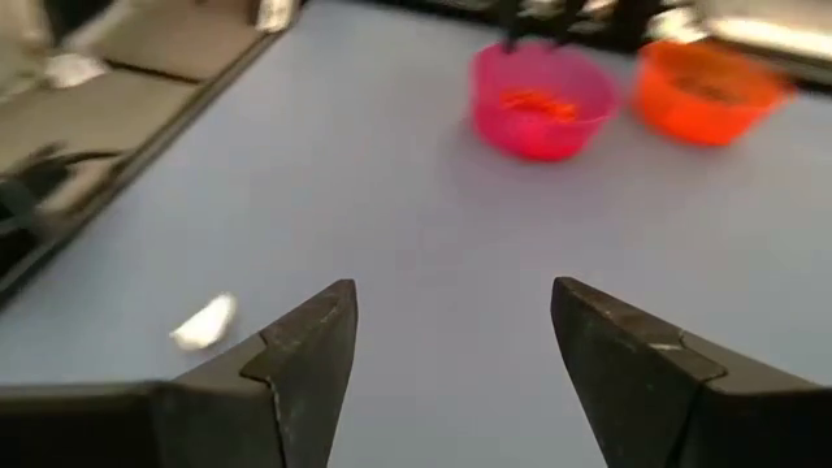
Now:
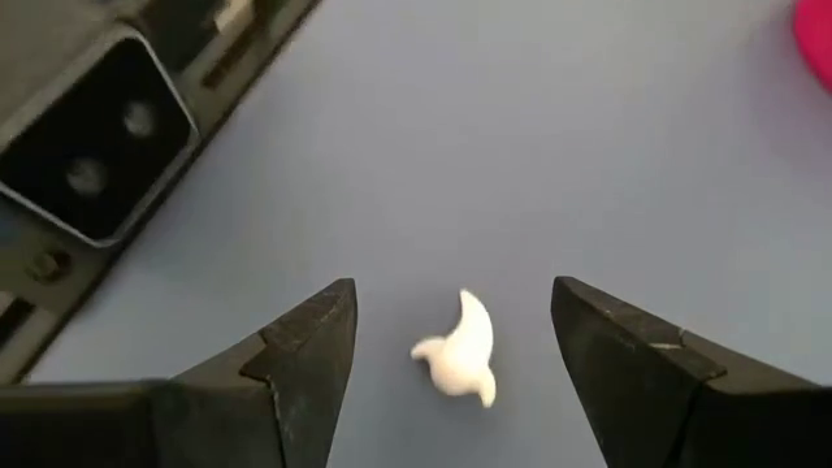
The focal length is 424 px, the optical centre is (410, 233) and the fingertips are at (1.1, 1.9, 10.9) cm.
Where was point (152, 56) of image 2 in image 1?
[27, 190]
